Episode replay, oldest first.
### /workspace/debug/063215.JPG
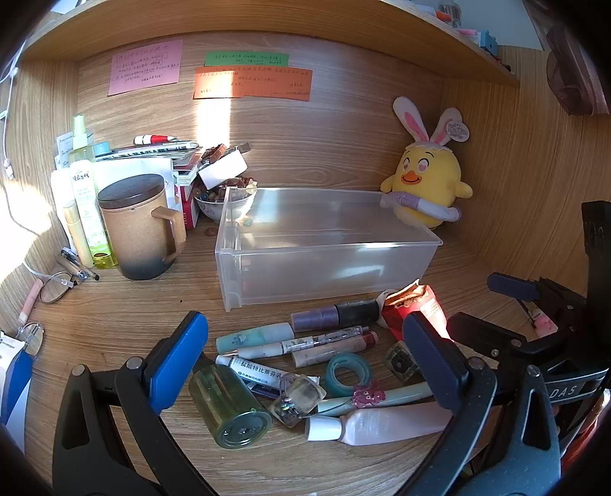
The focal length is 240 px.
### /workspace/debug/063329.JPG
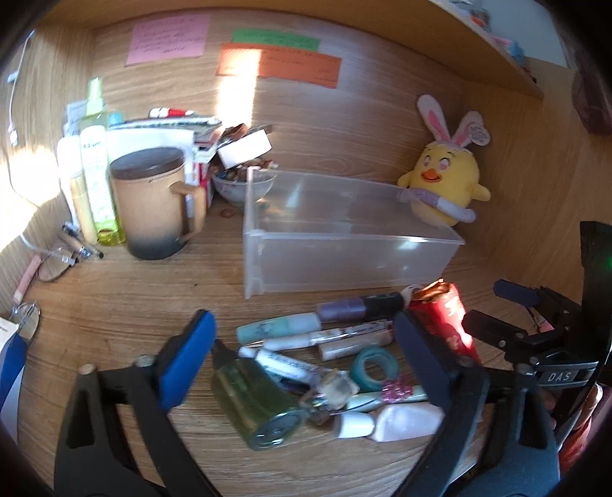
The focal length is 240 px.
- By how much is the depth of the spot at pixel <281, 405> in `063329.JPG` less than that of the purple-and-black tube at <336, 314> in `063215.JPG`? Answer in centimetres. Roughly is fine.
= 11
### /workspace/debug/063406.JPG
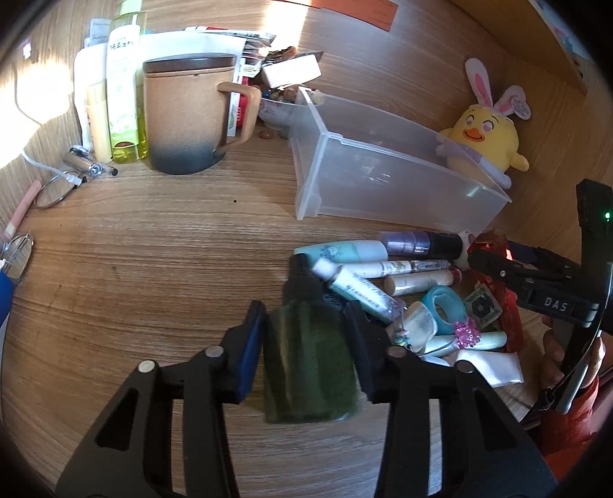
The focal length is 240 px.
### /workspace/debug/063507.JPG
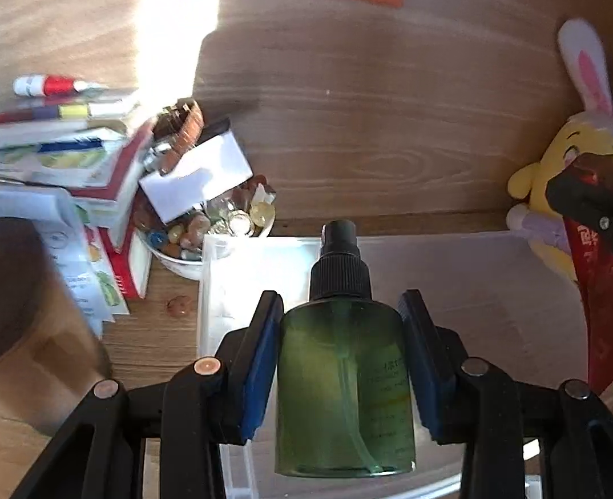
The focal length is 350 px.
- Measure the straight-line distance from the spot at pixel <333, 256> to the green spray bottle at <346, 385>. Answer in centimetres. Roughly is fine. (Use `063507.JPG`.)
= 5
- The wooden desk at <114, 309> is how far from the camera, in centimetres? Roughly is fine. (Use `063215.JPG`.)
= 20
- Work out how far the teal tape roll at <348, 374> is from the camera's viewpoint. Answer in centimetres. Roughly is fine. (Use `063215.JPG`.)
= 18
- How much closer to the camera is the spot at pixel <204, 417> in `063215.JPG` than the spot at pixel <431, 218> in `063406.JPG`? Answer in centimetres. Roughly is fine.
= 11
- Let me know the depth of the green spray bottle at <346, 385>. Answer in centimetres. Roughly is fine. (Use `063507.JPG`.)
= 8
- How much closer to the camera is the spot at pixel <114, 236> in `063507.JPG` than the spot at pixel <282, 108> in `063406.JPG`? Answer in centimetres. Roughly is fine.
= 6
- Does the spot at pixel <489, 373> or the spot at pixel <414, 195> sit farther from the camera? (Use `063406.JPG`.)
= spot at pixel <414, 195>
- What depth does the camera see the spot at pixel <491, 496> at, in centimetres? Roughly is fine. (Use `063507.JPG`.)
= 4
